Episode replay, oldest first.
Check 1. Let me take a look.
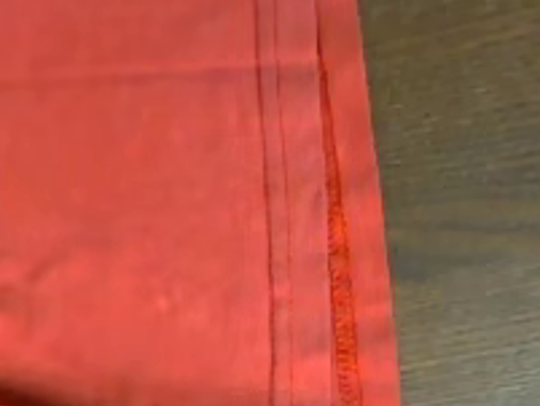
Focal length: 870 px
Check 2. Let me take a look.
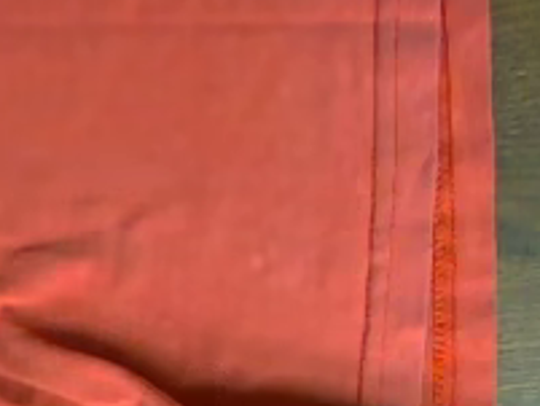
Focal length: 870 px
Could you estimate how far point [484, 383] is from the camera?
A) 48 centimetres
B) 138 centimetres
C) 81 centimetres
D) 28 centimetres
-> D)
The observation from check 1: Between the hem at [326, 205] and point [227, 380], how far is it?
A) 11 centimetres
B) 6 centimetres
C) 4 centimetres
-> B)
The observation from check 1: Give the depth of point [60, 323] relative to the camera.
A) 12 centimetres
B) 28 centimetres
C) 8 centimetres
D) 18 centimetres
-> B)
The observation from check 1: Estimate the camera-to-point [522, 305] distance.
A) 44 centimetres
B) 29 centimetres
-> B)
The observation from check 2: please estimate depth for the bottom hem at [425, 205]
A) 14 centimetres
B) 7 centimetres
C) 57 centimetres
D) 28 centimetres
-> D)
